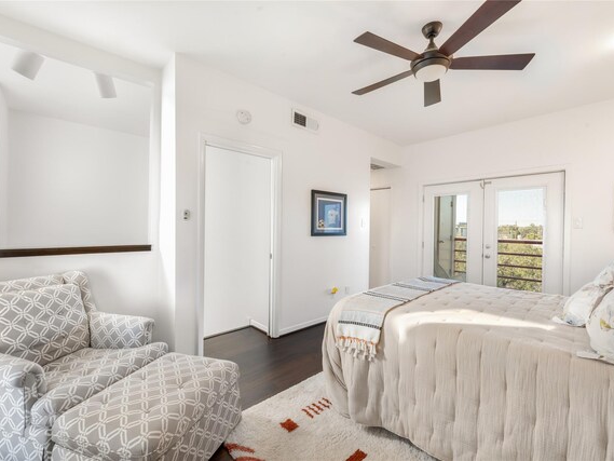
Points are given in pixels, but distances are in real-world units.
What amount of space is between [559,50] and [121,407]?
12.2 ft

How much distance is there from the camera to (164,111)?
2.56m

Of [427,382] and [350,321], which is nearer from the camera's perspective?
[427,382]

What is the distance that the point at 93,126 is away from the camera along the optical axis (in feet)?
8.51

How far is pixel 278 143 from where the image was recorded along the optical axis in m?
3.09

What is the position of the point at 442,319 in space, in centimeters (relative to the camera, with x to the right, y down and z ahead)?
(77, 50, 158)

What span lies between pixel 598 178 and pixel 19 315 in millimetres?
5278

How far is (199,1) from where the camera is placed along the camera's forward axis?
5.93ft

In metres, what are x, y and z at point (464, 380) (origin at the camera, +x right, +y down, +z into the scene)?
(0.78, 0.74, 1.37)

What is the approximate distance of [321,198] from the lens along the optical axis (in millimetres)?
3535

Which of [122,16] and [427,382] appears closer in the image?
[427,382]

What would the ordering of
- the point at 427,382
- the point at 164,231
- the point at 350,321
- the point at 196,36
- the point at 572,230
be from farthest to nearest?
the point at 572,230, the point at 164,231, the point at 196,36, the point at 350,321, the point at 427,382

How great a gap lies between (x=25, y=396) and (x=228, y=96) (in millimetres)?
2553

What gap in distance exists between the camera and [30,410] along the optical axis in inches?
48.3

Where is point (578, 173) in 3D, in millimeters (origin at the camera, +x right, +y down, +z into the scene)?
(3187, -671, 3247)

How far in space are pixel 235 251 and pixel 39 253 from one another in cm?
186

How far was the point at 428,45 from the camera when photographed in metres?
1.98

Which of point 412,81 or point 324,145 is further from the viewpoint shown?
point 324,145

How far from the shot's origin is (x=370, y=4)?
179 cm

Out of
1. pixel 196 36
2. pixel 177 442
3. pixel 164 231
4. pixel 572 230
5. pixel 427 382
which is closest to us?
pixel 177 442

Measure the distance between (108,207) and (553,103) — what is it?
488 cm

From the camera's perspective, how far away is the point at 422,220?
4610 mm

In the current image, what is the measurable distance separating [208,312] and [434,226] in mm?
3638
